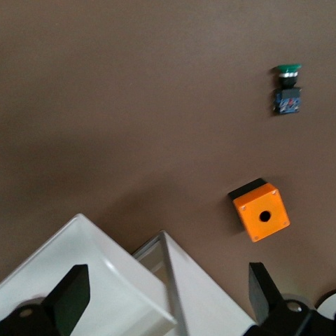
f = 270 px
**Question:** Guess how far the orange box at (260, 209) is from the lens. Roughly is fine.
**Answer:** Approximately 45 cm.

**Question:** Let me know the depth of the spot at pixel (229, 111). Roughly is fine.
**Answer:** Approximately 46 cm.

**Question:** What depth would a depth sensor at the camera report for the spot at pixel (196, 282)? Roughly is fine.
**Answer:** Approximately 44 cm.

